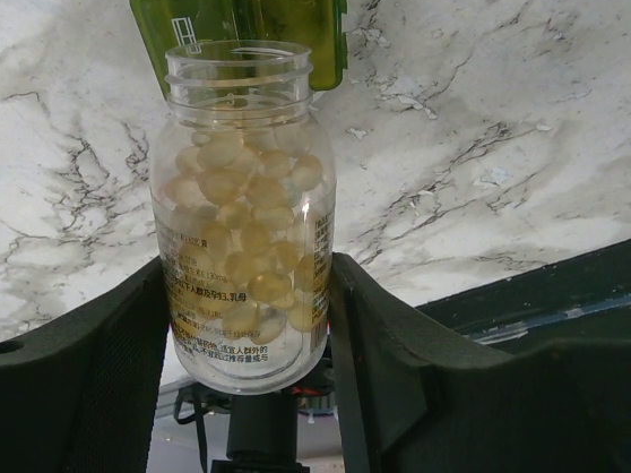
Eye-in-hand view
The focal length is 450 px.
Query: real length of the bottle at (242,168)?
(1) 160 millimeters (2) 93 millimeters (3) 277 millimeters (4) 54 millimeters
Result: (2)
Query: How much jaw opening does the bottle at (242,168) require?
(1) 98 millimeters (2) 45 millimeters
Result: (2)
